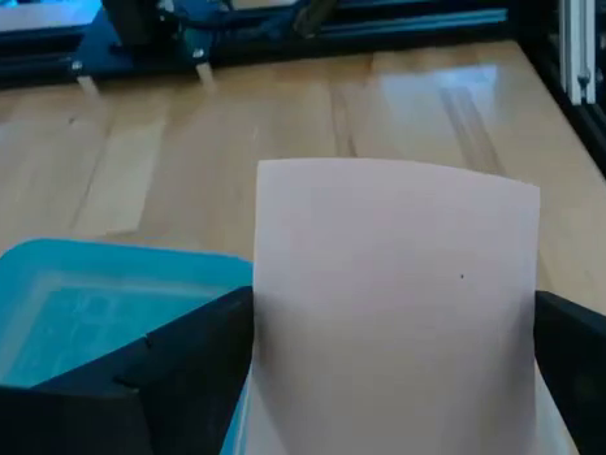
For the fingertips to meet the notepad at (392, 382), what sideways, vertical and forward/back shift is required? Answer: 0.2 cm to the left, 0.5 cm down, 2.2 cm back
